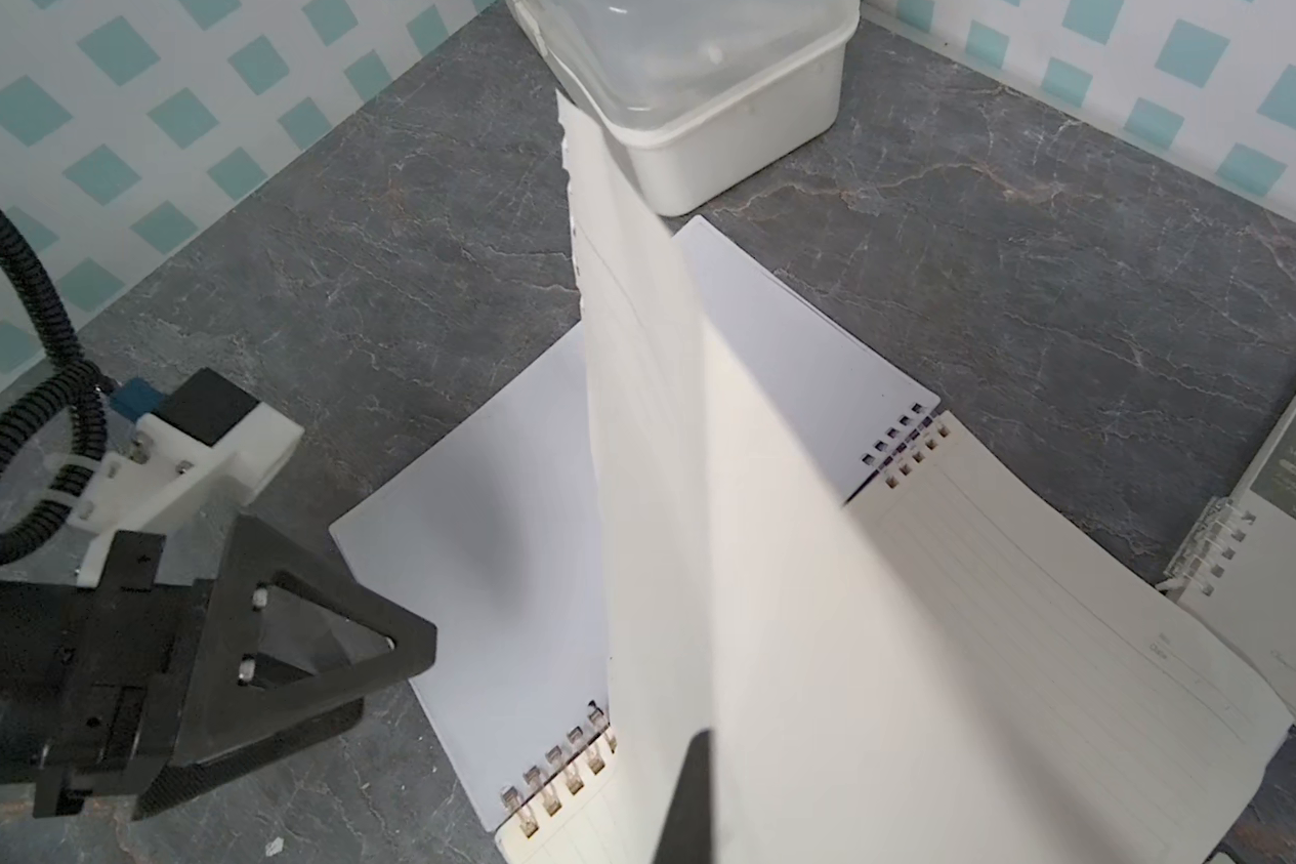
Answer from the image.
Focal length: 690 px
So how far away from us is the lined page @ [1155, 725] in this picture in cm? 28.7
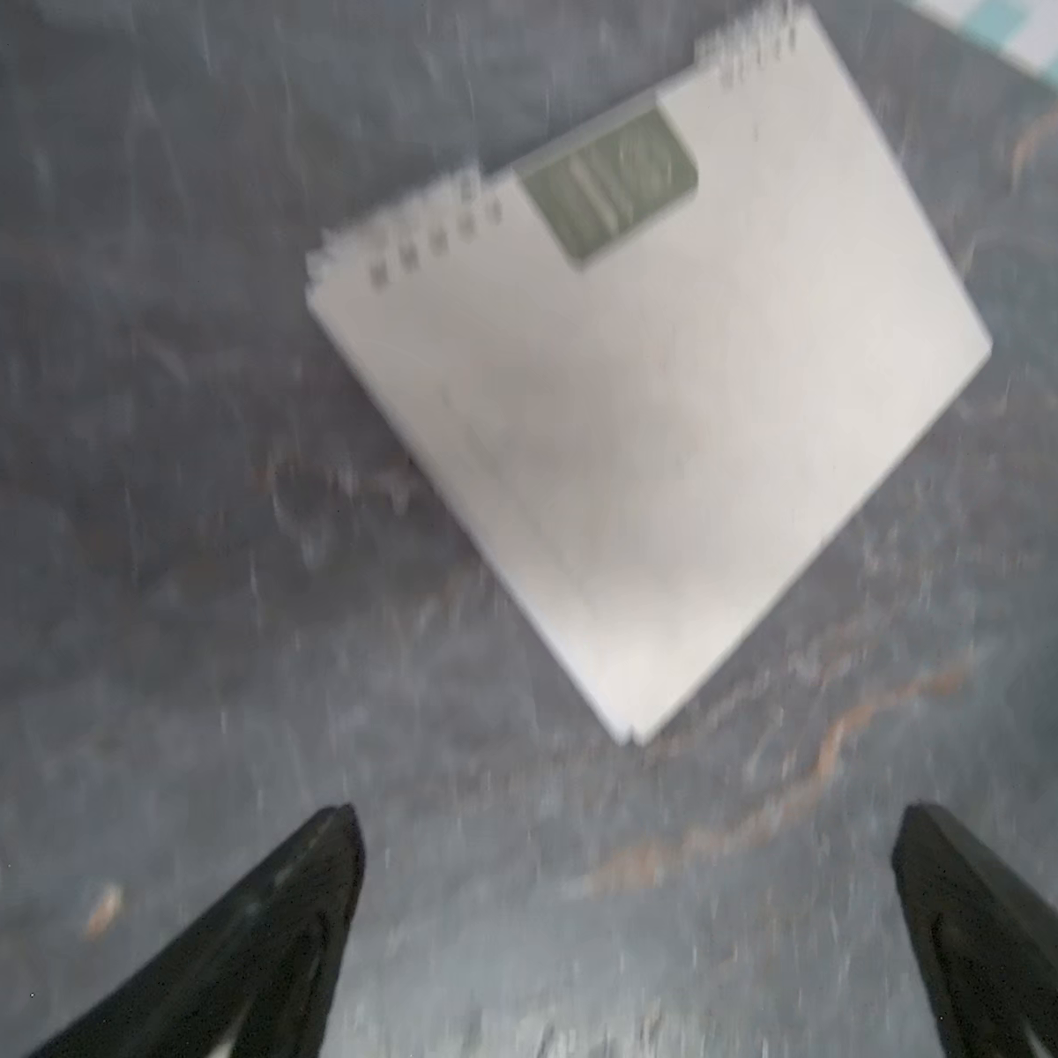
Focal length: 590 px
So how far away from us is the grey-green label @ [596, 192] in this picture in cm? 19.5
